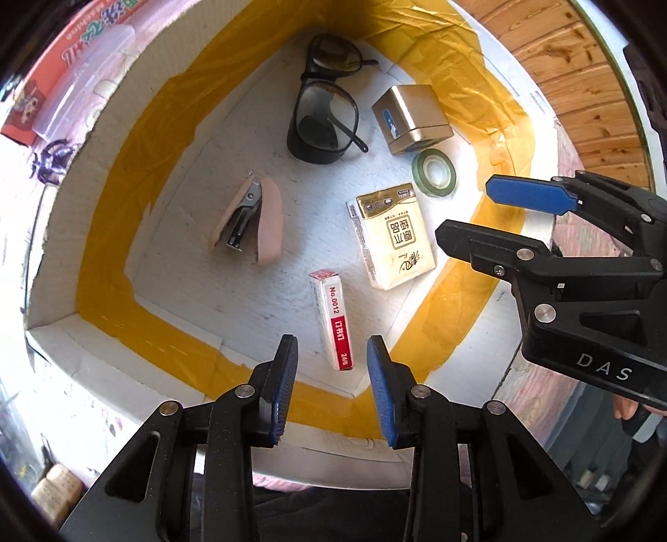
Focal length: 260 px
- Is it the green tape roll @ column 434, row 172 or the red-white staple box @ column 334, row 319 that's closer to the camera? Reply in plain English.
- That would be the red-white staple box.
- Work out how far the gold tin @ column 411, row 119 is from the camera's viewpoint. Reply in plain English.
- 16.3 centimeters.
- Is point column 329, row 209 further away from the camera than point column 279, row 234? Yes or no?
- yes
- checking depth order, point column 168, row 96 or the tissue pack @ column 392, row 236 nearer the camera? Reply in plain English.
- The closer one is point column 168, row 96.
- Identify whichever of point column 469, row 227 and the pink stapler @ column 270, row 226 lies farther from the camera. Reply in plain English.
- The pink stapler @ column 270, row 226 sits farther back.
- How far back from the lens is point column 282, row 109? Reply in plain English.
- The camera is 17.7 centimeters from point column 282, row 109.
